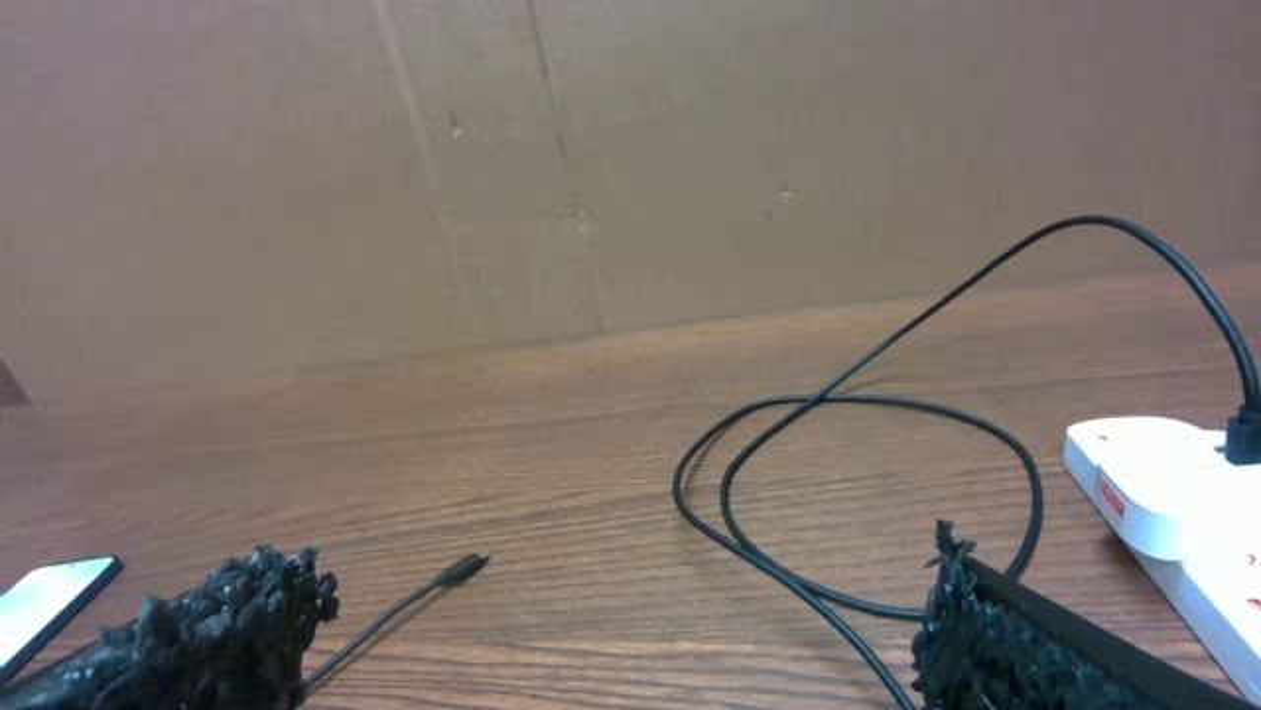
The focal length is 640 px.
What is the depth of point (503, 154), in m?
0.604
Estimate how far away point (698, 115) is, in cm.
55.9
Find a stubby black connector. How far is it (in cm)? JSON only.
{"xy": [1246, 425], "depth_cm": 26.8}
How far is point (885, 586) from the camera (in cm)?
30.9
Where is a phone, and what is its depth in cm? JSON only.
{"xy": [50, 594], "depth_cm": 43.3}
